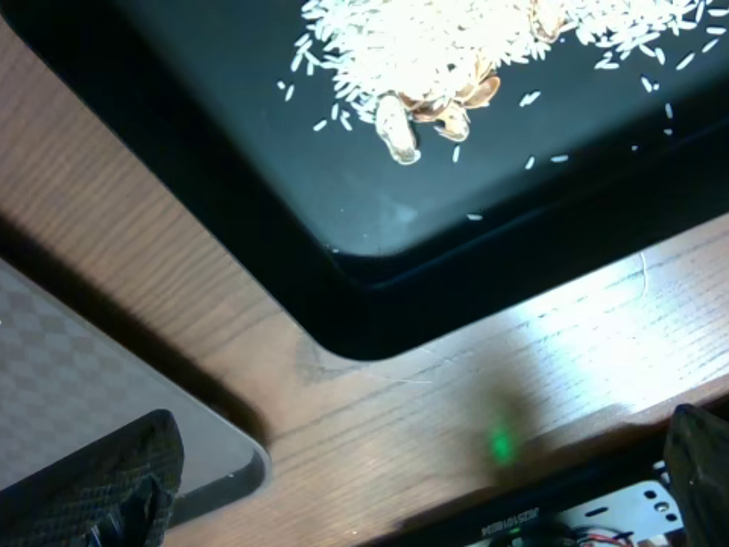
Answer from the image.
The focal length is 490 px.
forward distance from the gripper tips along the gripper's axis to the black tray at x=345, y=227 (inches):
5.3
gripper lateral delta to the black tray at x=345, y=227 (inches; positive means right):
-1.2
